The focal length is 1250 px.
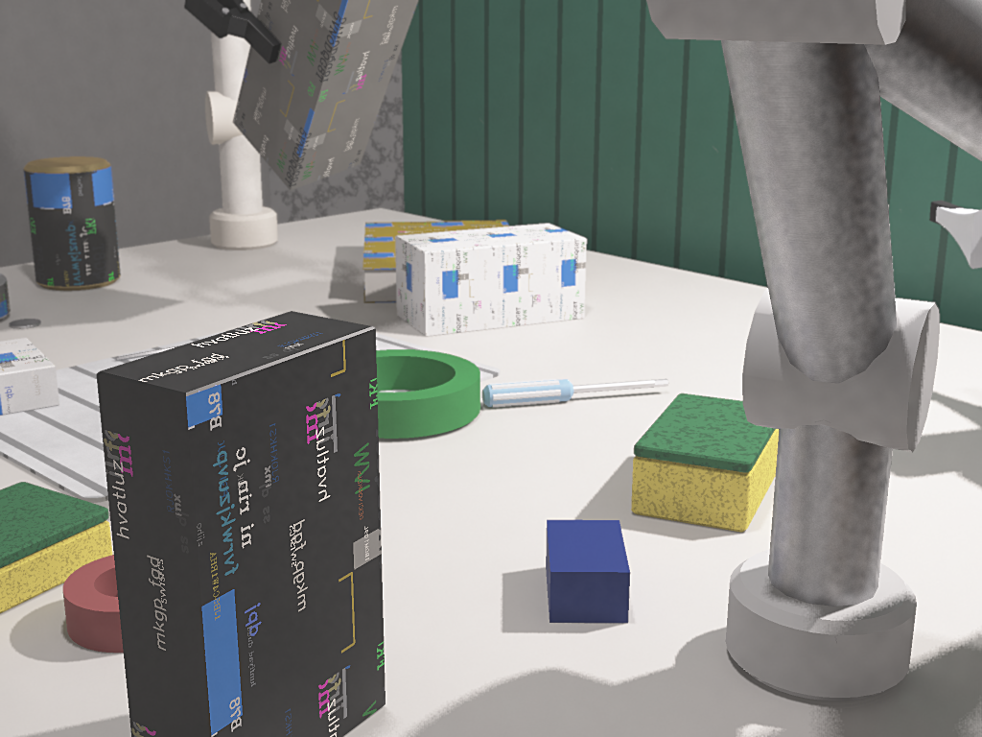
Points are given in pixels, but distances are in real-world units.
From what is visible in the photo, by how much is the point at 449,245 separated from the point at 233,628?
1.990 feet

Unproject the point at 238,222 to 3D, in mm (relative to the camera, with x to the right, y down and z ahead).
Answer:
(-256, -148, 1262)

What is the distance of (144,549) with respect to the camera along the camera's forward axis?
0.393 m

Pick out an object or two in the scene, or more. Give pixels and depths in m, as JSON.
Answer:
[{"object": "can", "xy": [72, 223], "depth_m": 1.088}, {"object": "sponge", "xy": [704, 463], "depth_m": 0.627}]

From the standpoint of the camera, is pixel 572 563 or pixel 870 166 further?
pixel 572 563

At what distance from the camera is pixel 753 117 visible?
367 millimetres

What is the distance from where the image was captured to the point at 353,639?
17.91 inches

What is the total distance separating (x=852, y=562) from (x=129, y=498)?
0.885ft

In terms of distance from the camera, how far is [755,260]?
1.186 m

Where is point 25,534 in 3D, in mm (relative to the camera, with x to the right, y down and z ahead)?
(-210, 75, 562)

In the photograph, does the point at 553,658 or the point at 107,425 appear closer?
the point at 107,425

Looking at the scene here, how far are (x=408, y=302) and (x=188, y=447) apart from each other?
637mm

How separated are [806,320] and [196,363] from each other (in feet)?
0.673

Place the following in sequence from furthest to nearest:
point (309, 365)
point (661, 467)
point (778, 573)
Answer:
point (661, 467)
point (778, 573)
point (309, 365)

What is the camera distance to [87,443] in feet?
2.430

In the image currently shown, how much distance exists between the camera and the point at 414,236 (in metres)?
1.008

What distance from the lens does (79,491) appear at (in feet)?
2.205

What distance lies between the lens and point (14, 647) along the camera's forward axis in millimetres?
522
